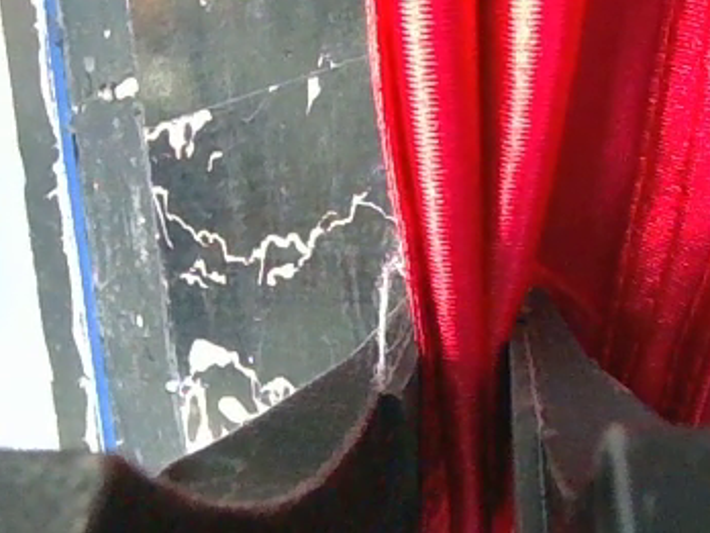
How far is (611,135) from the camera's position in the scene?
122 mm

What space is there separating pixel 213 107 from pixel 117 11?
0.237 feet

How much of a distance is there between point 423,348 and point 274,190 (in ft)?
0.37

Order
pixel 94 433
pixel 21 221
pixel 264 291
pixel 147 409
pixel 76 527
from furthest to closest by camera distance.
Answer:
pixel 21 221 → pixel 94 433 → pixel 147 409 → pixel 264 291 → pixel 76 527

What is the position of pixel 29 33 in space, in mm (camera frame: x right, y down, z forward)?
(-123, -90, 362)

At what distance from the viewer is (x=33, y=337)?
0.41 meters

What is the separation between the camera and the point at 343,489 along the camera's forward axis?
70 mm

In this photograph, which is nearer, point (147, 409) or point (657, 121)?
point (657, 121)

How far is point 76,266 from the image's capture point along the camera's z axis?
1.146ft

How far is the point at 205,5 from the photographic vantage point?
0.786 feet

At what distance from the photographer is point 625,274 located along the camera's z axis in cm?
12.7

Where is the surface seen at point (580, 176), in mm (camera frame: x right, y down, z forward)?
(33, -13, 125)

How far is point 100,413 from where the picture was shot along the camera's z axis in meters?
0.35

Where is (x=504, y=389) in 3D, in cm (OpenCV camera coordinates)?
(2.1, 1.6, 11.9)

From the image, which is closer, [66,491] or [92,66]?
[66,491]

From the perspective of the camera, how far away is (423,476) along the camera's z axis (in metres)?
0.12

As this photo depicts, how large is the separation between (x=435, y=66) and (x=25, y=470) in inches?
2.90

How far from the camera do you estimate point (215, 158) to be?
24.6 cm

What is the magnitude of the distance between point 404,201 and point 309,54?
10.0 cm

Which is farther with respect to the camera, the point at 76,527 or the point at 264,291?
the point at 264,291

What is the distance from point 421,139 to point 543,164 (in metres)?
0.02

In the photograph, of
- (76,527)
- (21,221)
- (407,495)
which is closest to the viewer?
(76,527)

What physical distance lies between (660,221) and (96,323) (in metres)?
0.26
